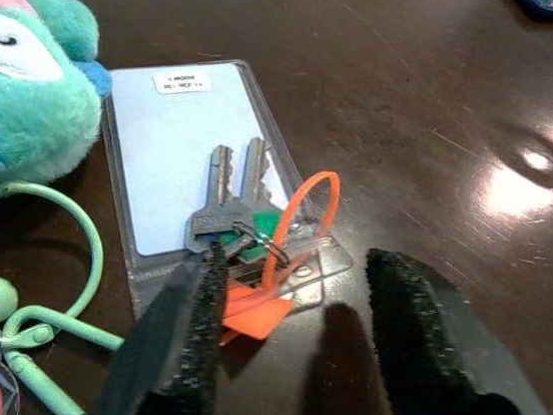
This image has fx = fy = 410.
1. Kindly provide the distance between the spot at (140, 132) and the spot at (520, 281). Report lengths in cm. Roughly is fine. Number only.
14
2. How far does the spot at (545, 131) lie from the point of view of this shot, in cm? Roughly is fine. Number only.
20
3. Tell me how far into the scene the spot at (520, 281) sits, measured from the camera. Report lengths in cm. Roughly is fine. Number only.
14
